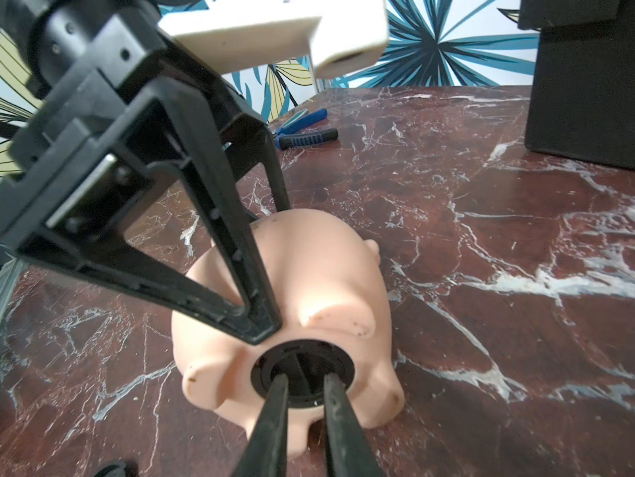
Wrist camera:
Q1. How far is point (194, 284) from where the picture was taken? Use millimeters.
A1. 94 millimeters

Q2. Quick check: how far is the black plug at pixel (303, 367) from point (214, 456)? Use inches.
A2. 3.9 inches

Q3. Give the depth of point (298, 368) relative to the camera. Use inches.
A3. 4.4 inches

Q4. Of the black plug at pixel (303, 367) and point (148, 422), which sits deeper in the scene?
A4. Point (148, 422)

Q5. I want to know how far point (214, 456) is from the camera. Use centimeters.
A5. 15.8 centimeters

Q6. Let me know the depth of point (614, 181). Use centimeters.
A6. 22.0 centimeters

